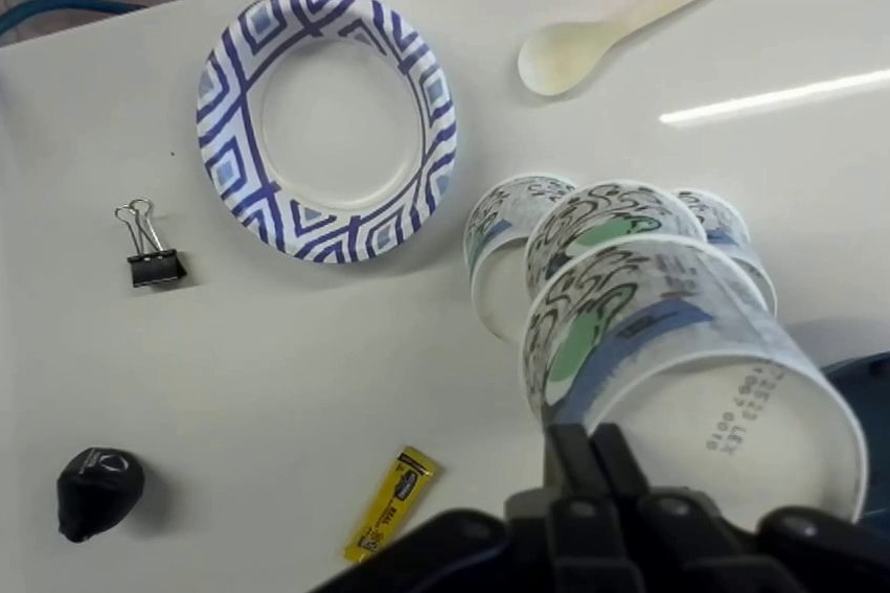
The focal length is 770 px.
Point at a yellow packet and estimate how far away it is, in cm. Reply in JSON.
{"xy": [414, 469], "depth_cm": 55.3}
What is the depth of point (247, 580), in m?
0.618
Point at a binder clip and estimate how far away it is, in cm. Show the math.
Position in the image: (154, 265)
Endpoints: (140, 199), (160, 282)
Apparent size = sqrt((160 - 140)^2 + (282 - 199)^2) = 85 px
True size ≈ 5.6 cm
Distance from the camera = focal length * true size / apparent size = 770 * 5.6 / 85 = 50.7 cm
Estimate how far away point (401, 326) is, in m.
0.519
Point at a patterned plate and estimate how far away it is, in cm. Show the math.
Position in the image: (312, 231)
Endpoints: (198, 131), (455, 131)
Apparent size = 455 - 198 = 257 px
True size ≈ 14.9 cm
Distance from the camera = focal length * true size / apparent size = 770 * 14.9 / 257 = 44.6 cm
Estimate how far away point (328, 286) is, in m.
0.513
